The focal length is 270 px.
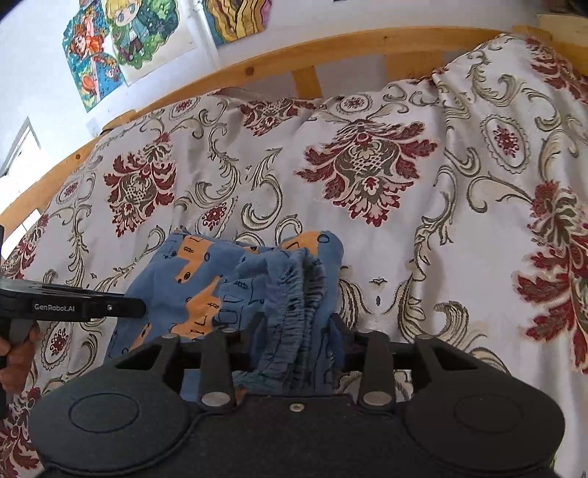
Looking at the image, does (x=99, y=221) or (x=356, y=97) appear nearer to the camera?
(x=99, y=221)

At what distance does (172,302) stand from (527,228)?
32.1 cm

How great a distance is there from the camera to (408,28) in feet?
1.17

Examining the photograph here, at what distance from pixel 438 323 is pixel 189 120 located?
0.48m

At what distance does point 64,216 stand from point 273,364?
47.1 cm

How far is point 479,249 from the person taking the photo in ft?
0.62

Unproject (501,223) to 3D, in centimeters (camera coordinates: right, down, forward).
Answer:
(18.1, -2.7, 19.5)

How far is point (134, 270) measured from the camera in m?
0.32

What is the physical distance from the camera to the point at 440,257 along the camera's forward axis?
0.658 ft

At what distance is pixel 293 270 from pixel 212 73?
1.866 feet

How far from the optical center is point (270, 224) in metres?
0.30

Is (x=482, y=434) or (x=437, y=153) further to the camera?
(x=437, y=153)

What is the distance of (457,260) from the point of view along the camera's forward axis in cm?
19.3

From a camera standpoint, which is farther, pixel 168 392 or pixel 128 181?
pixel 128 181

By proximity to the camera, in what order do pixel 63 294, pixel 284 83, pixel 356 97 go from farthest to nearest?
pixel 284 83 > pixel 356 97 > pixel 63 294

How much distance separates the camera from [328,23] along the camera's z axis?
0.43 meters

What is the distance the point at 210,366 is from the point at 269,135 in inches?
16.45

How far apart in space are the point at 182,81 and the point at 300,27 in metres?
0.33

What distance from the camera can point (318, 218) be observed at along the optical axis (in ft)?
0.95

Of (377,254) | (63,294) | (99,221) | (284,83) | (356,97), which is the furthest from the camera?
(284,83)

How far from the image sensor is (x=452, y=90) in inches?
11.24

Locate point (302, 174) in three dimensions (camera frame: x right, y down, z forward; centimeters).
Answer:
(0.6, -9.3, 31.5)

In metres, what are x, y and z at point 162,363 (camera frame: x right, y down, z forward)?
(-0.039, 0.032, 0.068)
